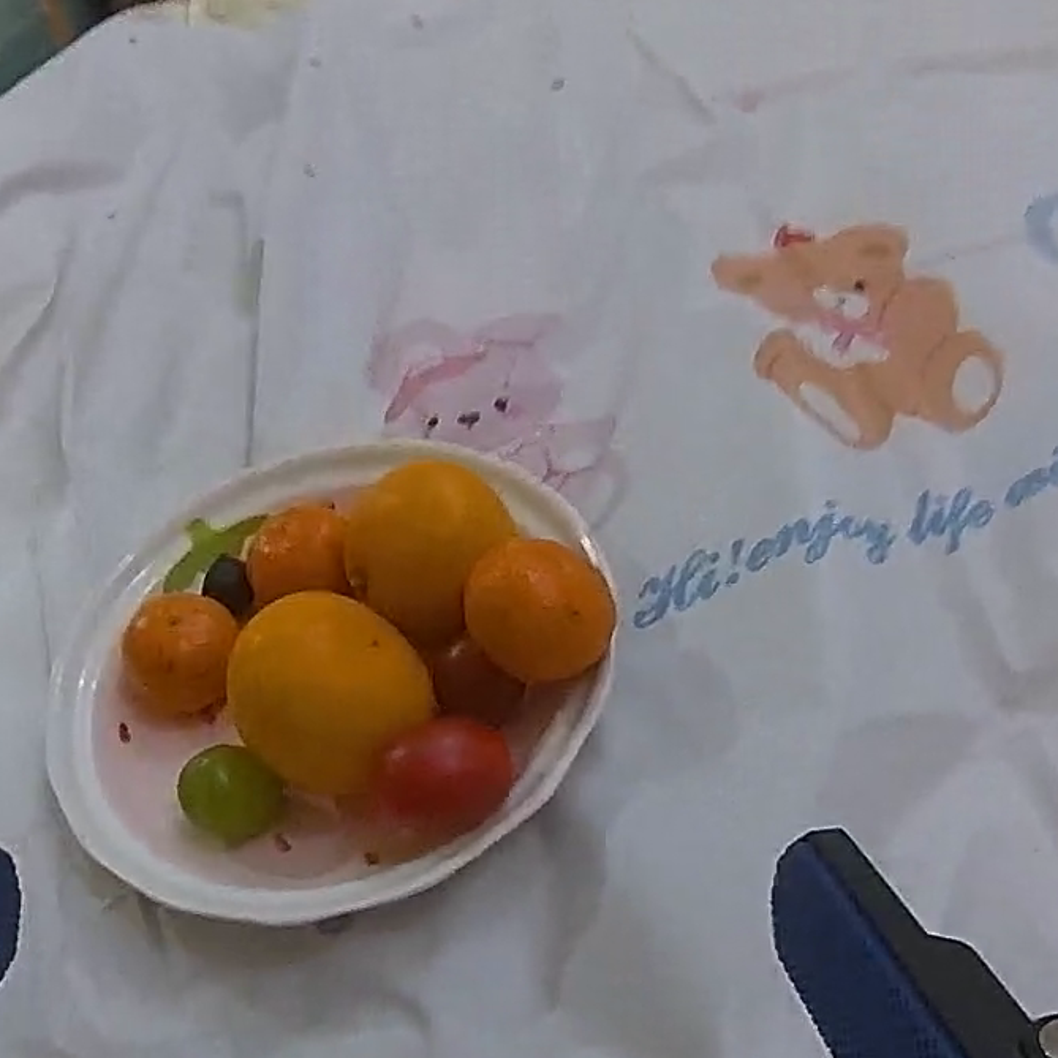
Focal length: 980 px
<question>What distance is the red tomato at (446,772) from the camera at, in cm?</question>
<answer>26.1 cm</answer>
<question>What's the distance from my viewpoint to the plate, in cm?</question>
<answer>32.3 cm</answer>
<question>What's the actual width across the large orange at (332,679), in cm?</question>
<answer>5.4 cm</answer>
